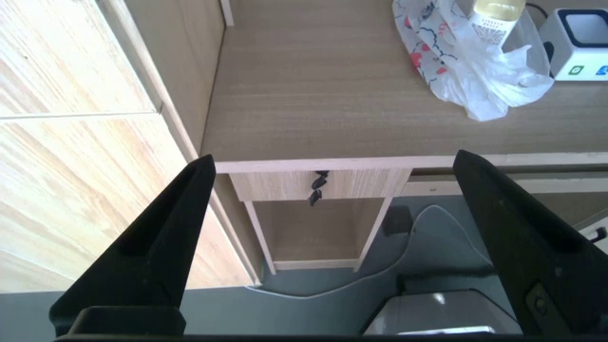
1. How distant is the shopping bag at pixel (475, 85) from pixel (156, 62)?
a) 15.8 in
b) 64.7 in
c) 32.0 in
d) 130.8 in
a
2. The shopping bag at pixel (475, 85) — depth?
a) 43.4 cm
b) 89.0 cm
a
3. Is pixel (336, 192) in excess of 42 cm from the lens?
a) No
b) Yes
b
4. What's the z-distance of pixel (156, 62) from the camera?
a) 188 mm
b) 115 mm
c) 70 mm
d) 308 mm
d
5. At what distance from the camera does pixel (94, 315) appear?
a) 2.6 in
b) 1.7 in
a
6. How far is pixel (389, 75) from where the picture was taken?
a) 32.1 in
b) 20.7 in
b
